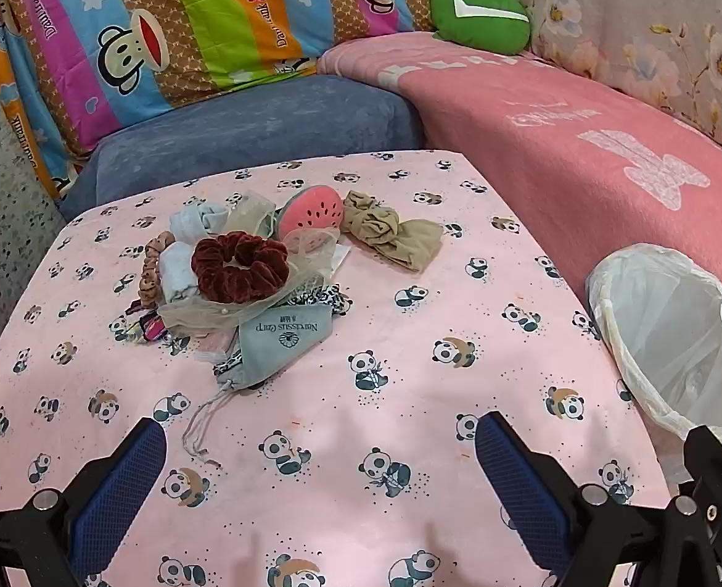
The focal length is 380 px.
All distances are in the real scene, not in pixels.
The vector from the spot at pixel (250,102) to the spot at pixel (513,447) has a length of 0.98 meters.
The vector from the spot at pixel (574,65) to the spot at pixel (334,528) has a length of 1.37 meters.
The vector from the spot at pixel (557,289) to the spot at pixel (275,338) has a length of 0.27 meters.
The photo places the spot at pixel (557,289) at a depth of 0.35 meters.
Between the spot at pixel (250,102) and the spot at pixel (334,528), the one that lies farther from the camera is the spot at pixel (250,102).
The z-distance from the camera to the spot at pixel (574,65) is 0.94 meters.
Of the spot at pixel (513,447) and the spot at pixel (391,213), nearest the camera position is the spot at pixel (513,447).
